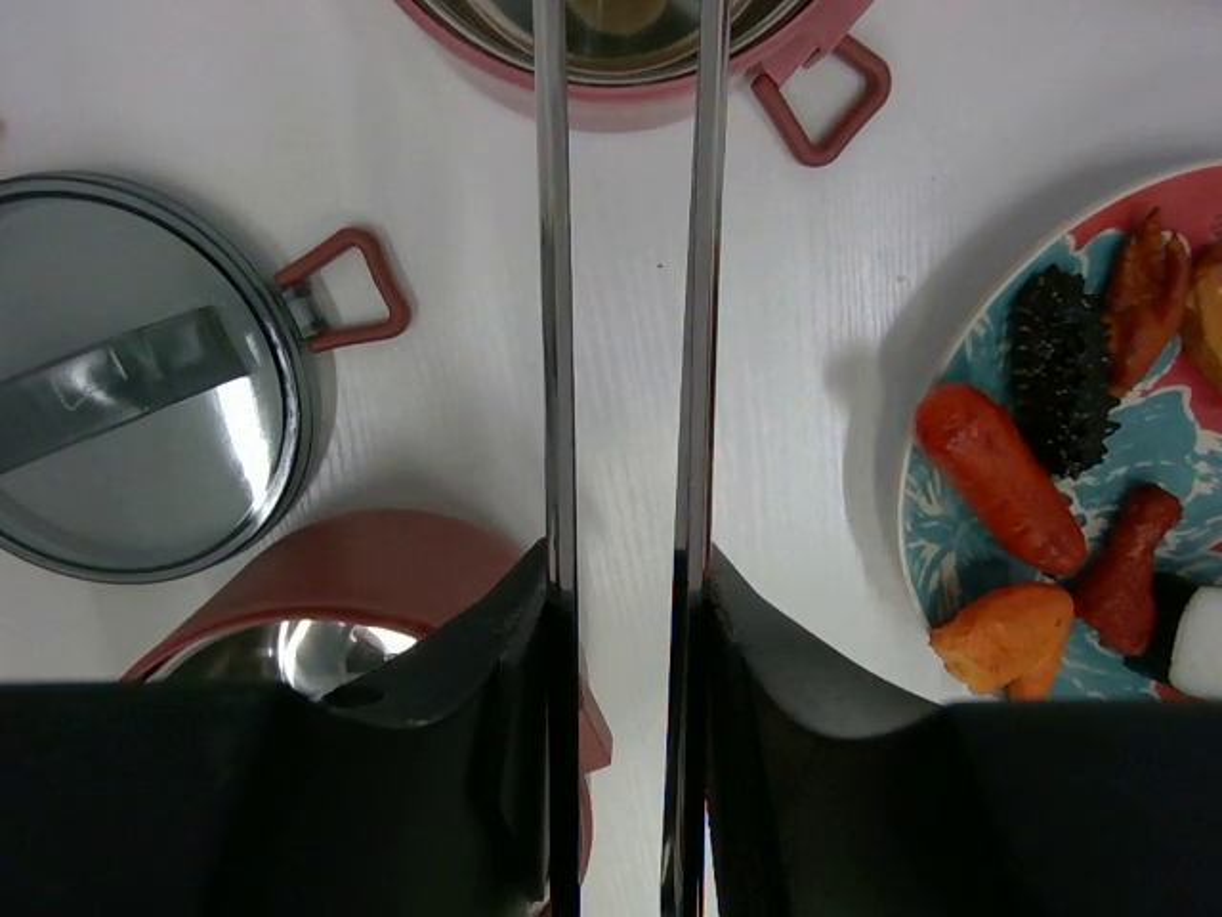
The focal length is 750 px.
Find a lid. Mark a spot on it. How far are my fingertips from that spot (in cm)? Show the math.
Where the fingertips would meet: pixel (625, 556), depth ≈ 14.9 cm
Lid: pixel (155, 434), depth ≈ 25.8 cm
Ahead = object depth − fingertip depth = 25.8 − 14.9 = 10.9 cm
Right of the fingertips ≈ -16.3 cm
Down from the fingertips ≈ -2.8 cm
Straight-line distance = √(ahead² + right² + down²) = √(10.9² + (-16.3)² + (-2.8)²) = 19.8 cm
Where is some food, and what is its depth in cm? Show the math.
Position in the image: (969, 438)
Edges: (972, 507), (1032, 457)
Apparent size = √((1032 − 972)² + (507 − 457)²) = 78 px
Real size ≈ 2.4 cm
Depth = focal length × real size / apparent size = 750 × 2.4 / 78 = 23.1 cm
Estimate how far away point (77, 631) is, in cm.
29.3
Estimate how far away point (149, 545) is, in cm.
27.5
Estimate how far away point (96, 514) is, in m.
0.27
